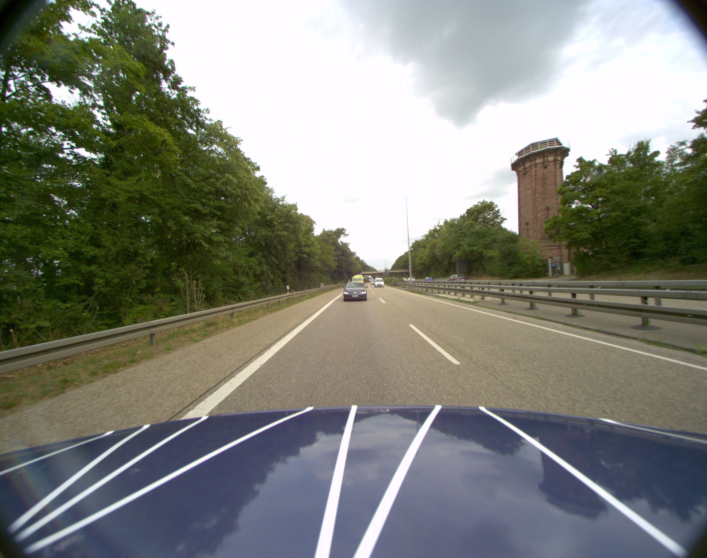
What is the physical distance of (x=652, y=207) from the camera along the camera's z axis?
2115 cm

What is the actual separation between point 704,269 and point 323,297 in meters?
28.5

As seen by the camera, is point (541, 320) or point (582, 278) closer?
point (541, 320)

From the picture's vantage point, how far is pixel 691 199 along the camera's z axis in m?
15.4

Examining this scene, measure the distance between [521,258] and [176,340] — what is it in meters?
45.3

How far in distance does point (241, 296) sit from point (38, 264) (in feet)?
37.8

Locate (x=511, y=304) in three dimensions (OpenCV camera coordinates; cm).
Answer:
(795, 116, 1261)

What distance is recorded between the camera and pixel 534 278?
37074mm

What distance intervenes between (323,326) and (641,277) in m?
27.5

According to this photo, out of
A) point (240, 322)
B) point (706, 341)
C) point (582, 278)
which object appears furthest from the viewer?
point (582, 278)

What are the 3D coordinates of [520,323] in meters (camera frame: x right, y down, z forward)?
(5.74, 1.46, 8.60)

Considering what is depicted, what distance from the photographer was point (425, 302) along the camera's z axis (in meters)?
16.8

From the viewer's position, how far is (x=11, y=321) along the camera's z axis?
580 centimetres

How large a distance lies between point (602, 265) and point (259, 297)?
32.9 meters

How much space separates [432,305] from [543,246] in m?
40.7

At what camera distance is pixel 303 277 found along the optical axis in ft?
112

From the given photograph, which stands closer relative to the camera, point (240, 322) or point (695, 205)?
point (240, 322)

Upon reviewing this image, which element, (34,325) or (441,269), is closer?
(34,325)

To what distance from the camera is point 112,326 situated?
8.81 meters

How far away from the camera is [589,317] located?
27.5ft

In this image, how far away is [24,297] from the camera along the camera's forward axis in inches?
238

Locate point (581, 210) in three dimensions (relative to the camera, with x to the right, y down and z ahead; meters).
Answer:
(21.13, -6.62, 23.09)

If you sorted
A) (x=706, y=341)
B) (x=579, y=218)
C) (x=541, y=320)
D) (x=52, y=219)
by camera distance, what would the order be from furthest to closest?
(x=579, y=218)
(x=541, y=320)
(x=52, y=219)
(x=706, y=341)
